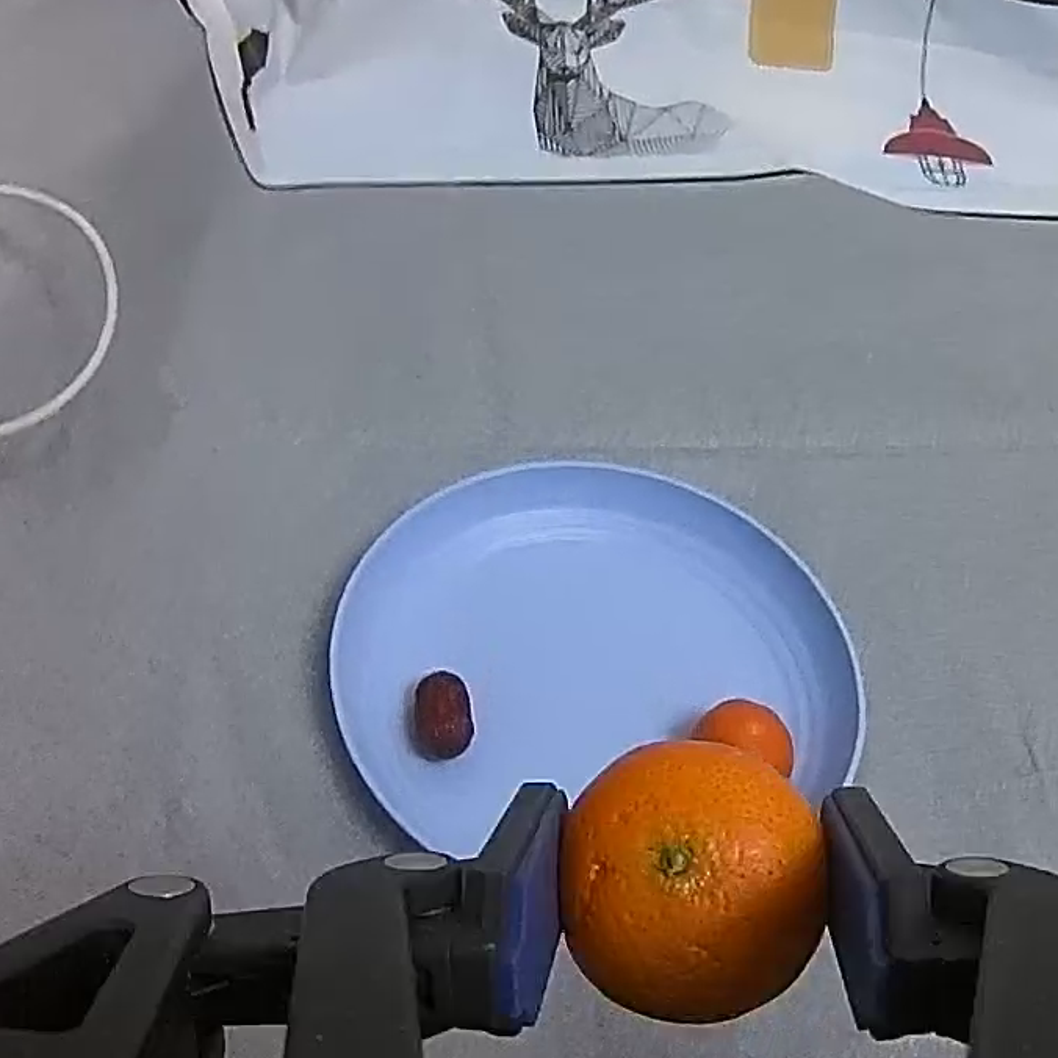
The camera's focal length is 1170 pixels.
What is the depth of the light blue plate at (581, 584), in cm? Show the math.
Real size: about 19.5 cm
Edge pixels: (326, 686), (831, 604)
Apparent size = sqrt((831 - 326)^2 + (686 - 604)^2) = 512 px
Depth = focal length * real size / apparent size = 1170 * 19.5 / 512 = 44.6 cm
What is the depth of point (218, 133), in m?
0.538
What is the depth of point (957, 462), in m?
0.561
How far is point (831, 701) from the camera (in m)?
0.436
